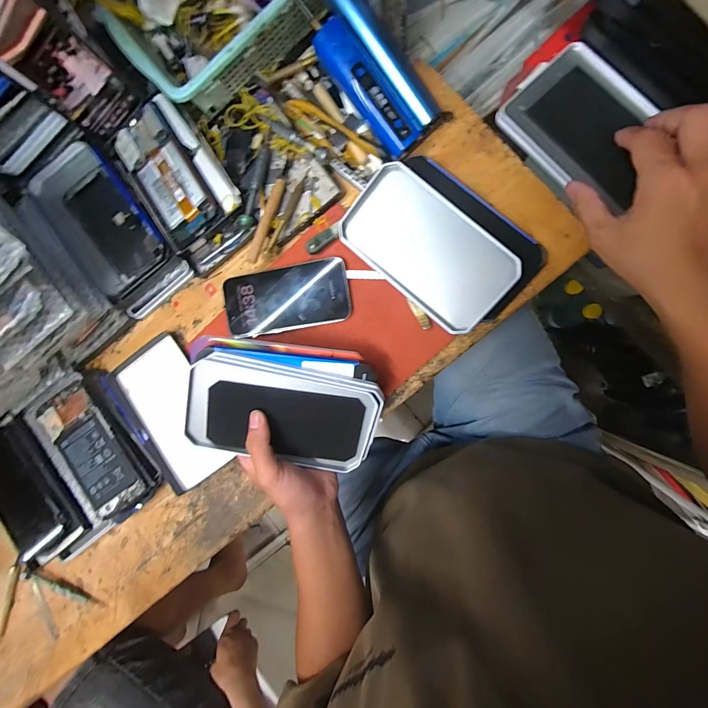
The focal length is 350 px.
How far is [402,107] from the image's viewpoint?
349 millimetres

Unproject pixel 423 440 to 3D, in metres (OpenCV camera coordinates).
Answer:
(0.114, 0.141, 0.569)

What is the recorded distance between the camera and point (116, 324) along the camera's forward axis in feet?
1.414

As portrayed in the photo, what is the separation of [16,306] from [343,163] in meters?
0.349

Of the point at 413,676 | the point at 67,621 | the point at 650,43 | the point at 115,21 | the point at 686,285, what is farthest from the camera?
the point at 67,621

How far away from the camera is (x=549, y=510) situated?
0.288 metres

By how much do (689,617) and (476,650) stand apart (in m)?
0.117

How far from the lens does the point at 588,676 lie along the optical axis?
18.1 cm

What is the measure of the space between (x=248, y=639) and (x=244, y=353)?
68.8cm

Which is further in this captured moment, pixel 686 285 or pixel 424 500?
pixel 424 500

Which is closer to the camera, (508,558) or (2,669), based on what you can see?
(508,558)

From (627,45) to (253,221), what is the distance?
1.353 feet

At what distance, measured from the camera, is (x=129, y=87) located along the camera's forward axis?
0.385 metres

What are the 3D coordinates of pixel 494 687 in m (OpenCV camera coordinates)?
(0.080, 0.190, 0.199)

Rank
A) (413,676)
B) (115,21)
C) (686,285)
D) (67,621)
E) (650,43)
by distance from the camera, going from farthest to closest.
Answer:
(67,621) > (115,21) > (650,43) > (686,285) > (413,676)

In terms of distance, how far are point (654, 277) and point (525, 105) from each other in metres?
0.236

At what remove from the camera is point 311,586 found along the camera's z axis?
369 millimetres

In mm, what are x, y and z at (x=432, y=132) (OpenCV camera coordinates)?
(86, -243, 383)

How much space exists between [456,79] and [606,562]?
1.791 feet

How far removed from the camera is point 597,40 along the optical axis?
1.150 ft

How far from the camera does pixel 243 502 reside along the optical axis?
41.5 cm

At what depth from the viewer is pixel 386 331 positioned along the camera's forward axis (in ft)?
1.263

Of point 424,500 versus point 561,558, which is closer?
point 561,558
